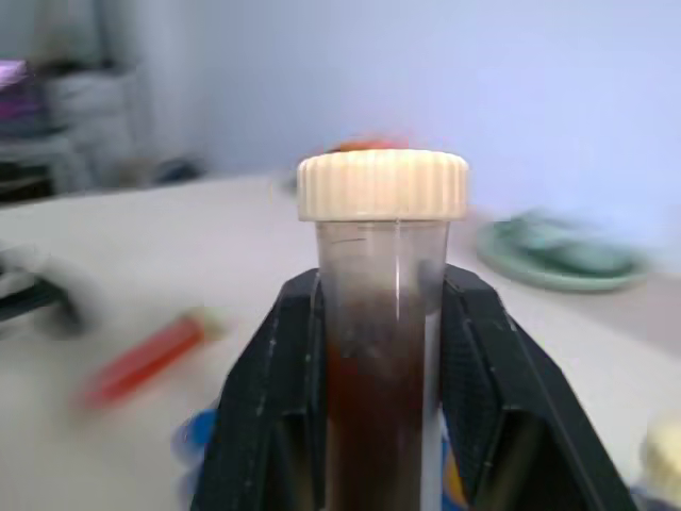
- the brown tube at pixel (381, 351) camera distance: 7.8 centimeters
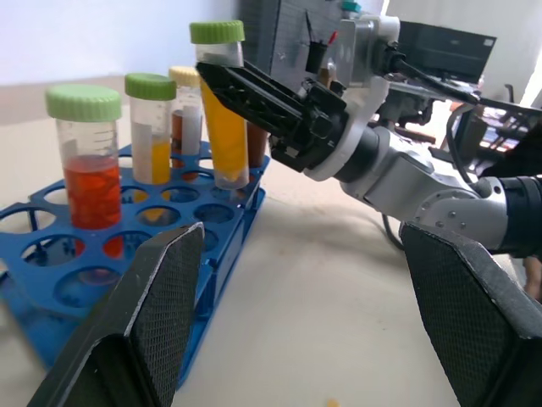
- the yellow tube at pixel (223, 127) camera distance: 22.6 centimeters
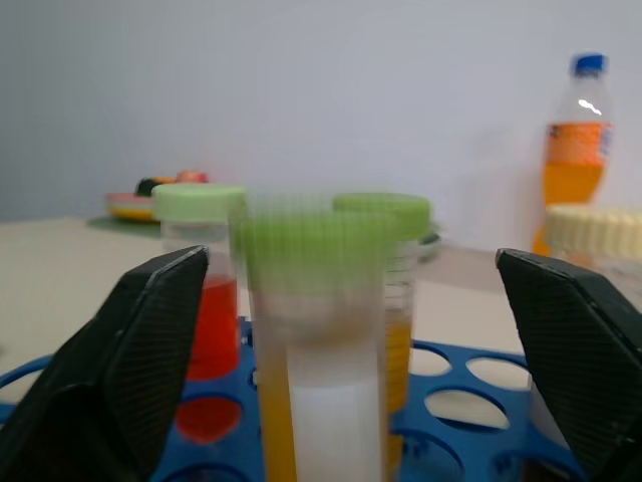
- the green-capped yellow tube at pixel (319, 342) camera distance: 8.2 centimeters
